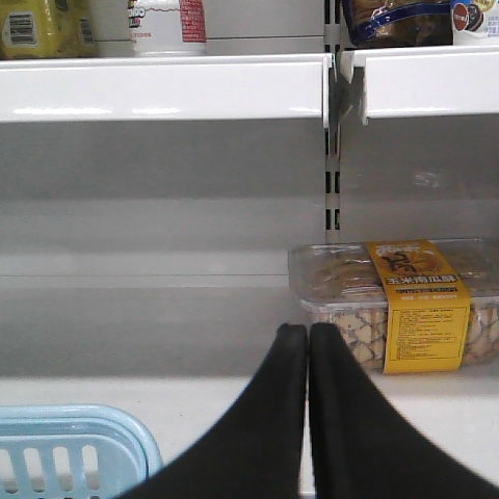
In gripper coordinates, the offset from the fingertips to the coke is 9 cm left, 8 cm up and 27 cm forward.
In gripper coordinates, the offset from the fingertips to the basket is 14 cm left, 15 cm down and 15 cm forward.
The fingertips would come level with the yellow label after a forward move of 30 cm.
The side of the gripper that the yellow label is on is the right.
